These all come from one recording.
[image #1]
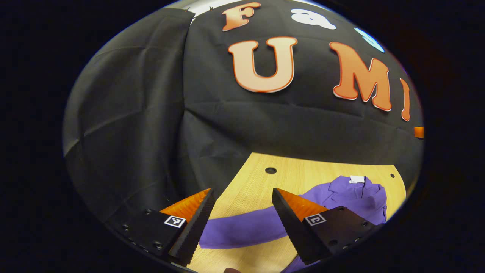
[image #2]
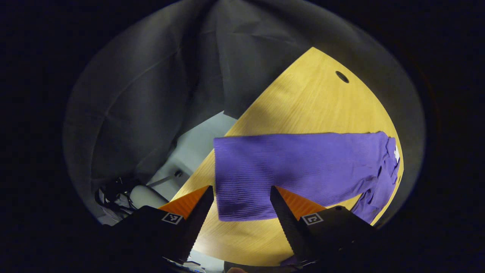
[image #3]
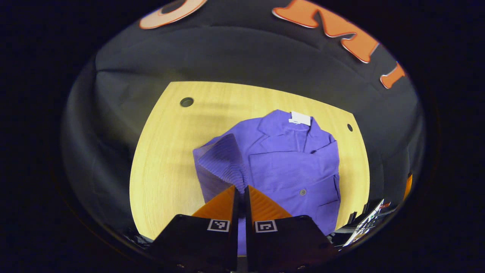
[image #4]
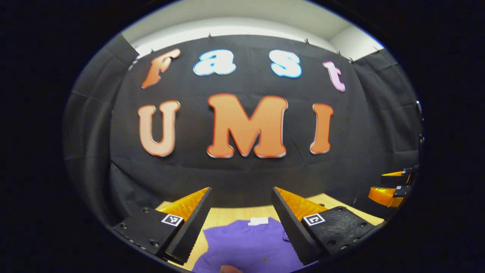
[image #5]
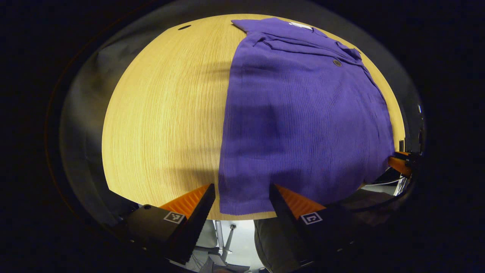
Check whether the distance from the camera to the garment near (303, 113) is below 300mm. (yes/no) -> yes
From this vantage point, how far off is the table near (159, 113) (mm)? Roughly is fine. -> 155mm
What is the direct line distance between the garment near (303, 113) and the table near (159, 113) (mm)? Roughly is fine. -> 212mm
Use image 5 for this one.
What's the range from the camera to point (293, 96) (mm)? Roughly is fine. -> 149mm
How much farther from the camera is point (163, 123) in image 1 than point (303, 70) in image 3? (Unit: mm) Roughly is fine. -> 204mm
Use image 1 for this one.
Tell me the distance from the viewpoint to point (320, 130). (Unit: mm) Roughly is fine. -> 509mm
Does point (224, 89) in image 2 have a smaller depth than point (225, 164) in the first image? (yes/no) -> yes
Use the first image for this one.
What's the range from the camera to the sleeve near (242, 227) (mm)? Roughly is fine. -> 278mm
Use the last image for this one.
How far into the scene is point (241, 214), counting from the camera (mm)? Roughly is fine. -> 137mm
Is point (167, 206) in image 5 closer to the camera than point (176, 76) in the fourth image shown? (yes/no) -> yes
